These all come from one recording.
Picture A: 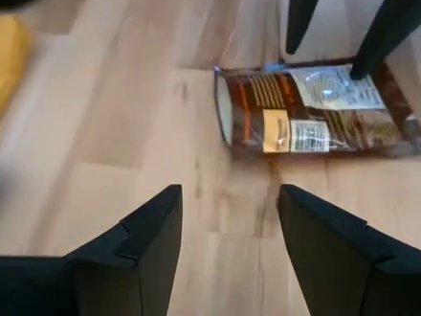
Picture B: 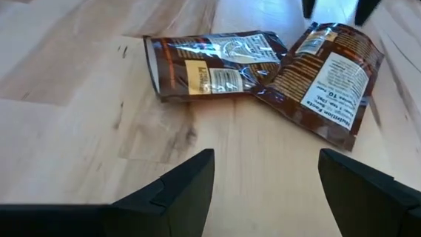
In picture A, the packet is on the right.
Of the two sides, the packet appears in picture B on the right.
